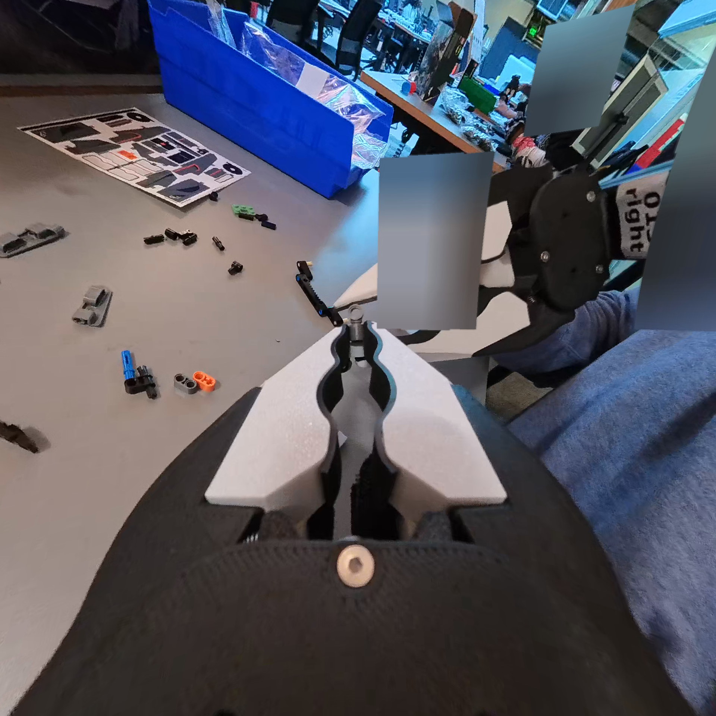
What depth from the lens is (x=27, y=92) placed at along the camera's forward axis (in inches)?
12.59

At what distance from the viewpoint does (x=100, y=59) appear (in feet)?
1.28

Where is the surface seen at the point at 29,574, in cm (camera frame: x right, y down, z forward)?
(-14.5, 9.6, 13.2)

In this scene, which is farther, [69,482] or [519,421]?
[519,421]

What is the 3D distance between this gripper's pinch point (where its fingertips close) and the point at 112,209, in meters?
0.28

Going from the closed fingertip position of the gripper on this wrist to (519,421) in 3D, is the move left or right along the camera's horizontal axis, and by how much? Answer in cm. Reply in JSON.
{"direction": "right", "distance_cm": 13.8}

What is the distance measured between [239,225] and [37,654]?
33.9 centimetres

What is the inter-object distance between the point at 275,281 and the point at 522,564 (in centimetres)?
29.5

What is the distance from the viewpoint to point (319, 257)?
0.35 metres

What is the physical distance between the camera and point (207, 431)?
7.9cm

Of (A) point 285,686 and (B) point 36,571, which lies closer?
(A) point 285,686

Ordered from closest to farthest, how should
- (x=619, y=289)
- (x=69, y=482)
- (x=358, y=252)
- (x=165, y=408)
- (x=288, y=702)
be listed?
(x=288, y=702)
(x=69, y=482)
(x=165, y=408)
(x=358, y=252)
(x=619, y=289)

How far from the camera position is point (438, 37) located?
1.42 metres

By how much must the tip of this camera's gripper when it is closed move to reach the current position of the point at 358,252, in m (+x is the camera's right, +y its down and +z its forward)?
(0.000, -0.124, 0.244)

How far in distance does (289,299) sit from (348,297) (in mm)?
163

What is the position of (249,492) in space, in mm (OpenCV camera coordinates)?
(-23, 29, 64)

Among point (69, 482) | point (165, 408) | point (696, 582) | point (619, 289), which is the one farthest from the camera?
point (619, 289)

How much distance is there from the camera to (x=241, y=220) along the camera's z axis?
337 mm

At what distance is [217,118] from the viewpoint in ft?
1.36

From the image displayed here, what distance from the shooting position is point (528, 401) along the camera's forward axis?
4.791 feet

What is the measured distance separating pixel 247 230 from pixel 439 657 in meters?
0.37

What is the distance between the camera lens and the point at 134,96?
0.40 metres

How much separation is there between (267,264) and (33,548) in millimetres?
260

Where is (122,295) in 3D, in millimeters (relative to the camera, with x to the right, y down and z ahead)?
(-178, -47, 227)

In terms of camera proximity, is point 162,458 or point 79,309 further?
point 79,309

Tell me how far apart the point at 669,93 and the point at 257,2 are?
4615mm

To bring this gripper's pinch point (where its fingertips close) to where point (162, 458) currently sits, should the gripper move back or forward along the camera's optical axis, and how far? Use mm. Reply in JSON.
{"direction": "forward", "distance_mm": 25}
